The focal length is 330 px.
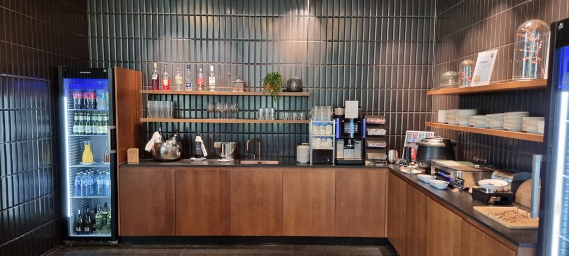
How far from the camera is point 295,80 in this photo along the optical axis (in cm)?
408

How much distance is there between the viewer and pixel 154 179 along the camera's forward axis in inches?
148

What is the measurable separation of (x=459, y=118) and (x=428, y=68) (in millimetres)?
1511

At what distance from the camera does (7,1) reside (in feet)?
9.62

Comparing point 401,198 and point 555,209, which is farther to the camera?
point 401,198

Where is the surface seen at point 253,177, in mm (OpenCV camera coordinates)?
(-350, 562, 3746)

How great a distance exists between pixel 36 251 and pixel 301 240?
2.75 metres

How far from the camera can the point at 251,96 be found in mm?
4305

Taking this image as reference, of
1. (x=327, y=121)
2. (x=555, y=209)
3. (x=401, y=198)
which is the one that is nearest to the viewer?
(x=555, y=209)

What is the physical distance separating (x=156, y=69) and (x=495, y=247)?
3.95 meters

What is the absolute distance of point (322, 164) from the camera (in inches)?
152

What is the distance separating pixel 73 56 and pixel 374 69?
12.2 feet

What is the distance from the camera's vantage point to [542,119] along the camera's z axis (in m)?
2.01

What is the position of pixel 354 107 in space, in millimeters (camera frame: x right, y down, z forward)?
(810, -237, 3799)

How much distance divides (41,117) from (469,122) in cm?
414

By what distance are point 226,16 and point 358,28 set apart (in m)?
1.70

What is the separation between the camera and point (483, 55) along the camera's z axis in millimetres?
2801

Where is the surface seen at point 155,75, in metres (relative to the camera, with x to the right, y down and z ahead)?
(-1.61, -0.65, 4.10)

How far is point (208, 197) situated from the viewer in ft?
12.3

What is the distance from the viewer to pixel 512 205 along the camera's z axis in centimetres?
222

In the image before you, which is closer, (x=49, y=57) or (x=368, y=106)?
(x=49, y=57)

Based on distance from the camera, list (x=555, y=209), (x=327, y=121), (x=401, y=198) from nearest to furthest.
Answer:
(x=555, y=209) → (x=401, y=198) → (x=327, y=121)
